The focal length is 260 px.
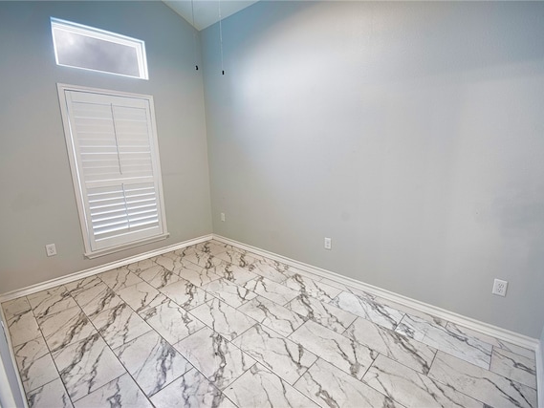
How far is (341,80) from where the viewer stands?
7.64 feet

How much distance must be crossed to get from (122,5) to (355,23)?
2.44m

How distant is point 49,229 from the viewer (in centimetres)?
270

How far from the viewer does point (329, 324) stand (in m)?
2.03

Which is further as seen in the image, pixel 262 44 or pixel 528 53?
pixel 262 44

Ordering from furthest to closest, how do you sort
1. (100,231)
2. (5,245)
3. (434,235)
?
1. (100,231)
2. (5,245)
3. (434,235)

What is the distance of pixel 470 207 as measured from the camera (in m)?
1.83

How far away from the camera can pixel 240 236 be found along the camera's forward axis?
363 cm

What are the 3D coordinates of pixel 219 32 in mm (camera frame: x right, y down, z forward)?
(-637, -2109, 3258)

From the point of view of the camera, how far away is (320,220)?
273cm

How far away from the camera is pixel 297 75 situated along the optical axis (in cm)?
263

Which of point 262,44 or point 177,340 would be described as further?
point 262,44

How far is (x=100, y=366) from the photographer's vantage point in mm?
1714

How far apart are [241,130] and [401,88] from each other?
1.89 metres

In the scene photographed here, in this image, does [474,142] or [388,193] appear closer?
[474,142]

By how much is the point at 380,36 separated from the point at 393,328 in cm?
230

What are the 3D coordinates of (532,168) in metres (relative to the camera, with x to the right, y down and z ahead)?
(1.65, -0.22, 1.58)

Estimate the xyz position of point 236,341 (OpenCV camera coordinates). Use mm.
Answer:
(-247, 986, 1887)

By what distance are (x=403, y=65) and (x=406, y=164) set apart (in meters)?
0.77

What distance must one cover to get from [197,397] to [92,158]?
8.27 feet

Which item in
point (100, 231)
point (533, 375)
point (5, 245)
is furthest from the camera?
point (100, 231)

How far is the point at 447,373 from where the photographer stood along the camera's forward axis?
5.08 ft

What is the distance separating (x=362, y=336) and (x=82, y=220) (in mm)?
2942
